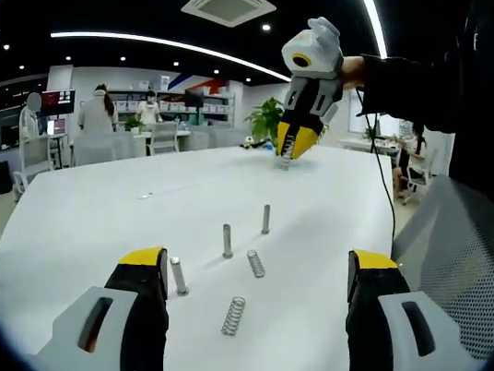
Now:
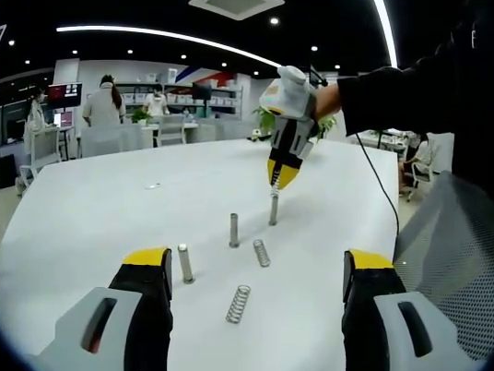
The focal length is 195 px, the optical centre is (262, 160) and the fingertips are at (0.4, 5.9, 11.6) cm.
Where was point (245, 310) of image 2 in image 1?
[240, 322]
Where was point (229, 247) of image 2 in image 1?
[222, 258]
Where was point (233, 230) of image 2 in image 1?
[226, 241]
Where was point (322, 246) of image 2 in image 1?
[318, 254]
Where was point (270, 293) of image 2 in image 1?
[266, 304]
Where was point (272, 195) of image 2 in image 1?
[264, 204]
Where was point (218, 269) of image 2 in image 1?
[212, 281]
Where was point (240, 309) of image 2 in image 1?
[235, 321]
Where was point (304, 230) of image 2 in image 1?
[299, 238]
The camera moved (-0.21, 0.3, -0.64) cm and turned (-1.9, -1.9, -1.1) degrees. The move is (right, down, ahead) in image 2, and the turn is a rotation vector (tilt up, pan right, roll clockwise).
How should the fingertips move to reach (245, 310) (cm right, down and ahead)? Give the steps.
Match in image 1: (240, 322)
Lens distortion: too large to triangulate
Depth by eye ≈ 17.3 cm
Right of the camera ≈ -2.0 cm
Down from the camera ≈ 16.9 cm
From the fingertips = (right, down, depth) − fingertips = (-2.0, 16.9, 17.3) − (0.4, 5.9, 11.6) = (-2.4, 11.0, 5.7) cm
Between the fingers? no
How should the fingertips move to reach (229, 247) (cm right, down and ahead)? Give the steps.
Match in image 1: (222, 258)
Lens distortion: too large to triangulate
Depth by eye ≈ 28.9 cm
Right of the camera ≈ -5.4 cm
Down from the camera ≈ 14.0 cm
From the fingertips = (right, down, depth) − fingertips = (-5.4, 14.0, 28.9) − (0.4, 5.9, 11.6) = (-5.8, 8.1, 17.3) cm
Between the fingers? no
